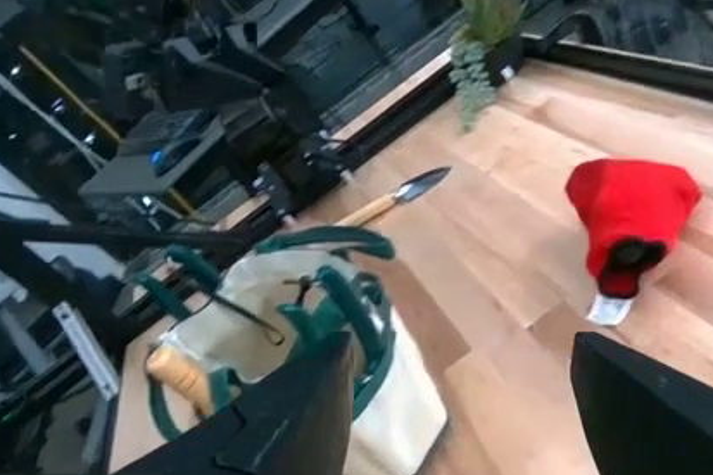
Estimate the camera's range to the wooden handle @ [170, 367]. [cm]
32.7 centimeters
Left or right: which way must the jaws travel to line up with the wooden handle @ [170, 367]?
Left
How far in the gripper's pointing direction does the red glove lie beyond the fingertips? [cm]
29.9 centimeters
